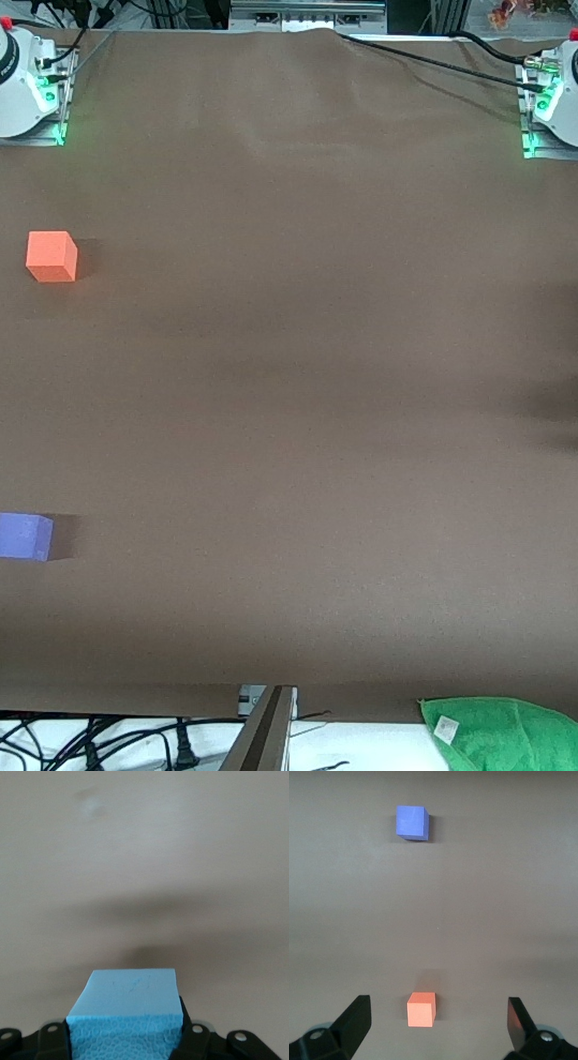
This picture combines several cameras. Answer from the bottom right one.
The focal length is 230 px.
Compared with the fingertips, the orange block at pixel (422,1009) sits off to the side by 7 centimeters left.
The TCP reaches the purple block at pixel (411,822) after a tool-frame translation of 8 centimeters left, 22 centimeters up and 36 centimeters forward.
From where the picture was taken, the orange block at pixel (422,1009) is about 57 centimeters away.
